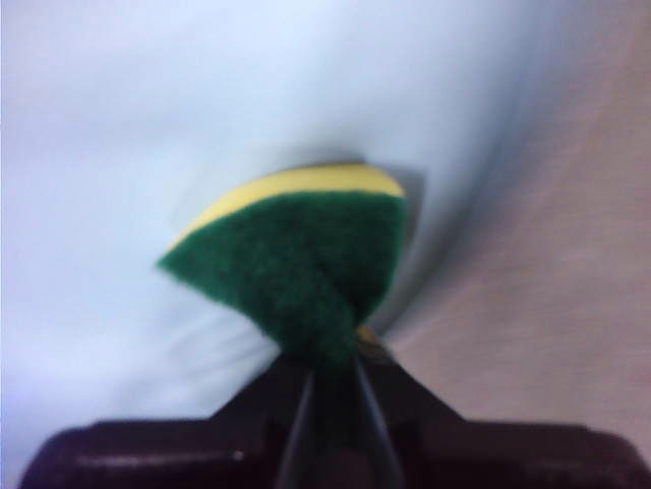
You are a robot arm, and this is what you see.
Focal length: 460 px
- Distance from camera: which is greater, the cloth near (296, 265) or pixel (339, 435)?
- The cloth near (296, 265).
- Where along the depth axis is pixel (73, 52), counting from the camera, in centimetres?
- It's 16.9 cm away.
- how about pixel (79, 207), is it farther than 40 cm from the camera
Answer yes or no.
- No
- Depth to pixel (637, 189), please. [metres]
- Estimated at 0.290 m.
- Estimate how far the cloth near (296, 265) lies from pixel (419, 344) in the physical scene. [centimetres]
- My estimate is 14.8 cm.
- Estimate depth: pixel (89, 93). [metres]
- Pixel (89, 93) sits about 0.173 m away.
